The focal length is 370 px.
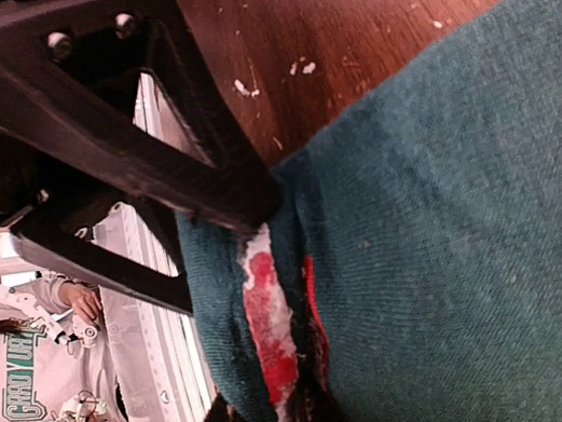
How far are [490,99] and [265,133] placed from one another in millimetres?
72

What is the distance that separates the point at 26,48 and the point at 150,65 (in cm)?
4.0

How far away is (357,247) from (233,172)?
0.033m

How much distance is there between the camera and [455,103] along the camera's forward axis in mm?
50

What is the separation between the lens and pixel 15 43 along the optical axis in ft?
0.191

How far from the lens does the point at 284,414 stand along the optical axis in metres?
0.074

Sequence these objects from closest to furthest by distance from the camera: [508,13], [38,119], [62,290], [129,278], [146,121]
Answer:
[508,13] < [38,119] < [129,278] < [146,121] < [62,290]

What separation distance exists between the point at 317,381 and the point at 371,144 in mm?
55

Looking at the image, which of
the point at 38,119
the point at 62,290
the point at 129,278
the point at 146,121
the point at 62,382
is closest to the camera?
the point at 38,119

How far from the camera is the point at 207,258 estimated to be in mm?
82

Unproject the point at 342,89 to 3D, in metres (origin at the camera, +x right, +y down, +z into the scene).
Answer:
(0.014, -0.028, 0.080)

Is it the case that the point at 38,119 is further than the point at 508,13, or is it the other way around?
the point at 38,119

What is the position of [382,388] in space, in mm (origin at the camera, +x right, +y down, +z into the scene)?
(20, 35, 64)

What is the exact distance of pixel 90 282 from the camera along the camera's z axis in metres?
0.115

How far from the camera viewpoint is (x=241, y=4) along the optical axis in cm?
11.5

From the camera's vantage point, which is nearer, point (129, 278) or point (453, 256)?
point (453, 256)

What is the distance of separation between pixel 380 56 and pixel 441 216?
0.036 meters

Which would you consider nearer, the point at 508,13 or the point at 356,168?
the point at 508,13

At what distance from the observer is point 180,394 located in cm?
21.8

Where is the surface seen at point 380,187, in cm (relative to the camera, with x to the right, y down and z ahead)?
(1.8, -0.4, 6.4)

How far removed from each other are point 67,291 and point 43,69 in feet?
3.371

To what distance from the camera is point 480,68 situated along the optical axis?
4.6cm

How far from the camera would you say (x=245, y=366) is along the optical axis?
7.3 cm
